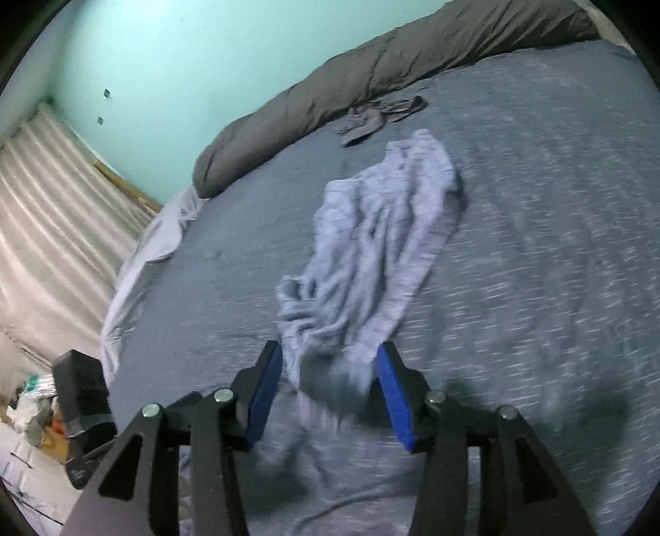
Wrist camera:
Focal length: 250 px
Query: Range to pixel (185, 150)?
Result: I'd estimate 49.0 in.
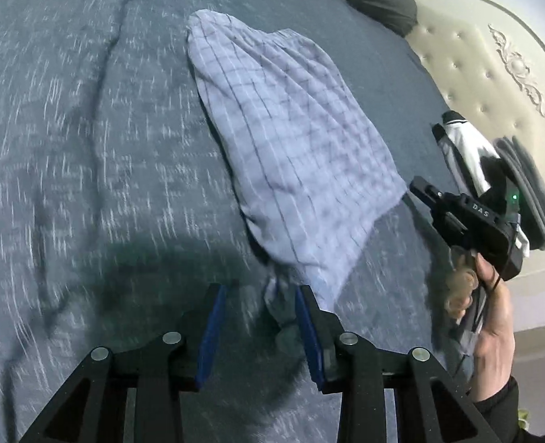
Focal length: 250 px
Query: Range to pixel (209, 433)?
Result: I'd estimate 4.0 in.
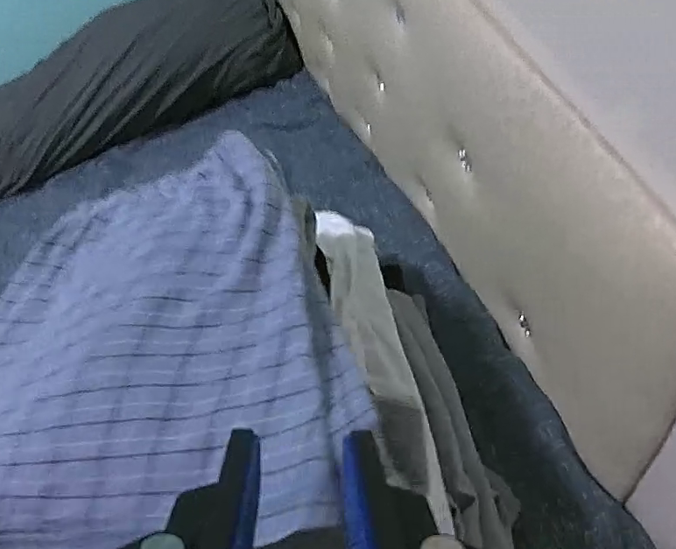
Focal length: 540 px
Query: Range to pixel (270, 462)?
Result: I'd estimate 6.2 in.
